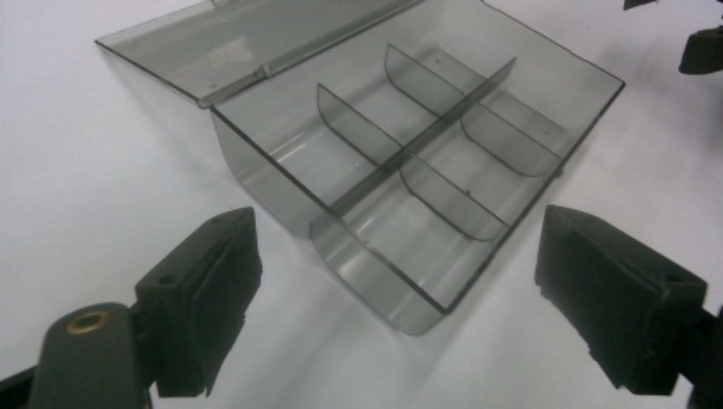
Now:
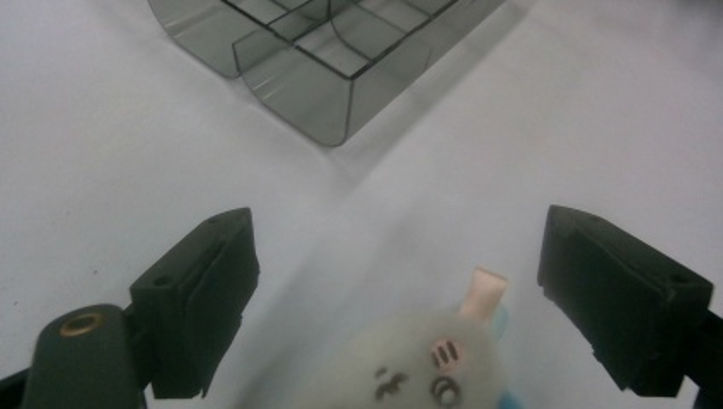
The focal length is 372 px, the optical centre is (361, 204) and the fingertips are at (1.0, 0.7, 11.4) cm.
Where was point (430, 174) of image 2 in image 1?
[501, 362]
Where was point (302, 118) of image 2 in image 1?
[370, 291]
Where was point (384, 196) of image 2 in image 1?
[455, 391]
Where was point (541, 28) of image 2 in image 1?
[603, 169]
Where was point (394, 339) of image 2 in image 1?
out of view
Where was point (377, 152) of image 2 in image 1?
[448, 330]
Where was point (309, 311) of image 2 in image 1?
out of view
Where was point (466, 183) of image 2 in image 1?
[537, 373]
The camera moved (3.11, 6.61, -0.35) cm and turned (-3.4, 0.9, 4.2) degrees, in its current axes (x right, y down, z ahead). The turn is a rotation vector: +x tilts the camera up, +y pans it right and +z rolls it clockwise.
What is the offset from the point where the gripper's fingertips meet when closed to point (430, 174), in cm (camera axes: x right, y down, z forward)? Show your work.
Same point in image 1: (501, 362)
Lens distortion: small
With the camera's turn undone = (501, 362) rotated by (3.4, -0.9, -4.2) degrees = (501, 326)
Shift in y = 326 − 174 = 152 px
Pixels from centre = 326 − 204 = 122 px
Depth = (focal length × move down − pixels from centre × move ahead) ÷ shift = (372 × 6.61 − 122 × (-0.35)) ÷ 152 = (2458.92 − (-42.7)) ÷ 152 = 2501.62 ÷ 152 = 16.5 cm
Right of the camera = (x − centre x) × depth ÷ focal length = (430 − 361) × 16.5 ÷ 372 = 3.1 cm
Down from the camera = (y − centre y) × depth ÷ focal length = (174 − 204) × 16.5 ÷ 372 = -1.3 cm
From the fingertips = (right, down, depth) − fingertips = (3.1, -1.3, 16.5) − (1.0, 0.7, 11.4) = (2.1, -2.0, 5.1) cm
If I closed now, would that point be between the fingertips? no
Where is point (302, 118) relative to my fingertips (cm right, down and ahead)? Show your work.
Same point in image 1: (370, 291)
Lens distortion: small
With the camera's turn undone = (370, 291) rotated by (3.4, -0.9, -4.2) degrees = (370, 267)
Shift in y = 267 − 118 = 149 px
Pixels from centre = 267 − 204 = 63 px
Depth = (focal length × move down − pixels from centre × move ahead) ÷ shift = (372 × 6.61 − 63 × (-0.35)) ÷ 149 = (2458.92 − (-22.05)) ÷ 149 = 2480.97 ÷ 149 = 16.7 cm
Right of the camera = (x − centre x) × depth ÷ focal length = (302 − 361) × 16.7 ÷ 372 = -2.6 cm
Down from the camera = (y − centre y) × depth ÷ focal length = (118 − 204) × 16.7 ÷ 372 = -3.9 cm
From the fingertips = (right, down, depth) − fingertips = (-2.6, -3.9, 16.7) − (1.0, 0.7, 11.4) = (-3.6, -4.6, 5.3) cm
If I closed now, would that point be between the fingertips? no
